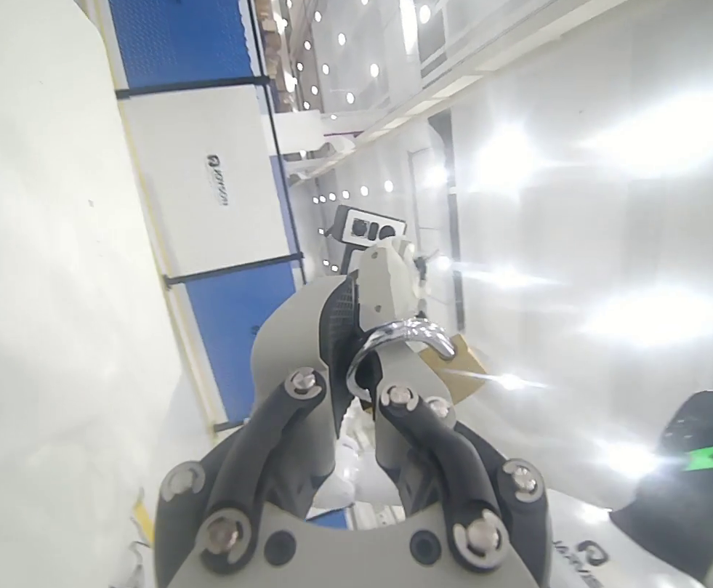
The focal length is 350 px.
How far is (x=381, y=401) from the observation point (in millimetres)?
90

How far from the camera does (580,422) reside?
13.599 ft

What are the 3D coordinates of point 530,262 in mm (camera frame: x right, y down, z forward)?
(2148, -395, 4233)

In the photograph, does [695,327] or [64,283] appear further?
[695,327]

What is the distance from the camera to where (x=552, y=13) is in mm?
3136

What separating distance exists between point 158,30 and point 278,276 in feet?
6.54

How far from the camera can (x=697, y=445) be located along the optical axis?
459mm

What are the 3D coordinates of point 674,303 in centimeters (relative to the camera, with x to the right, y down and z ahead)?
(297.5, 8.3, 306.3)

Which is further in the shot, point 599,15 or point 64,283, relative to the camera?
point 599,15

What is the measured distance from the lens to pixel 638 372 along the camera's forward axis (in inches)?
135.72

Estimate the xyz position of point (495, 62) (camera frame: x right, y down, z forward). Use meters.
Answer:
(1.536, -2.569, 3.823)

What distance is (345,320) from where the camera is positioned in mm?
122

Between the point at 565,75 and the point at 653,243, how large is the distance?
1.89m

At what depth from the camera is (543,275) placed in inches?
163.20

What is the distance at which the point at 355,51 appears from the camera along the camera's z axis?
575.3cm

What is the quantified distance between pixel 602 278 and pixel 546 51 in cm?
243.8

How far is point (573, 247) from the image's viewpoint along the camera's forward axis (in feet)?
12.34

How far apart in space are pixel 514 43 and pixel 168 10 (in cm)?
318.6

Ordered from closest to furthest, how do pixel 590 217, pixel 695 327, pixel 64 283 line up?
1. pixel 64 283
2. pixel 695 327
3. pixel 590 217

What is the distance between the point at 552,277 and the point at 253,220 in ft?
11.15

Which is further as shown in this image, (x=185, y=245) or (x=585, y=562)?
(x=185, y=245)

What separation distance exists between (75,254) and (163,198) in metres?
2.75

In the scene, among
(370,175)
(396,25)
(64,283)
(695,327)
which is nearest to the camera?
(64,283)
